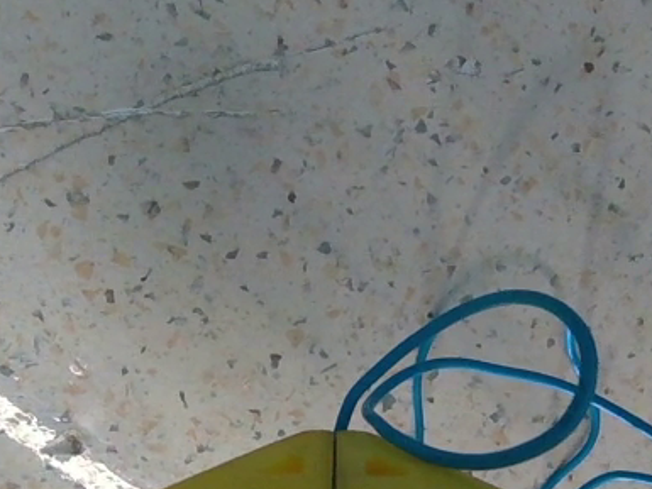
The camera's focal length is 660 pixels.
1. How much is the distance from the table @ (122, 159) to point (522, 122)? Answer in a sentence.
They're about 8.3 centimetres apart.
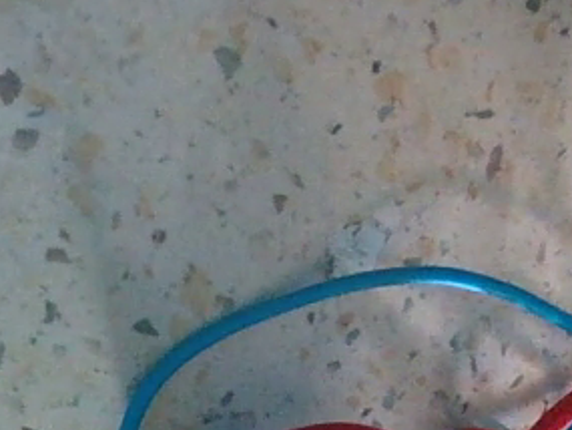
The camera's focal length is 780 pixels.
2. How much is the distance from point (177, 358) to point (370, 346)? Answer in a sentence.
They're about 2.4 centimetres apart.
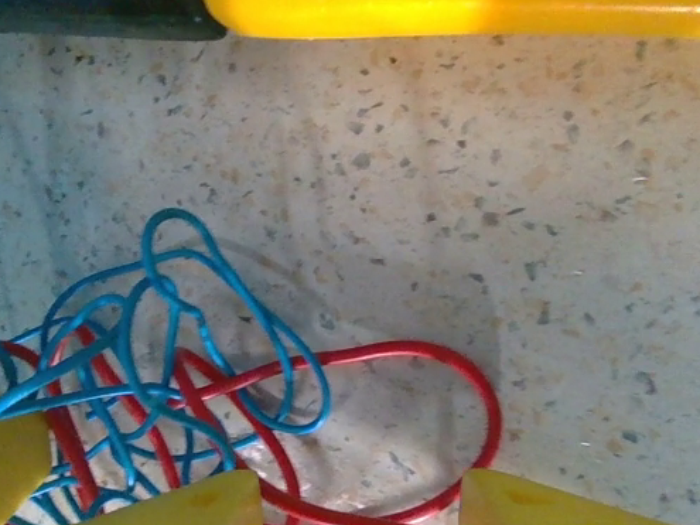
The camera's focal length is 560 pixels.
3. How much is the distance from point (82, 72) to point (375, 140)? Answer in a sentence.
They're about 7.9 centimetres apart.
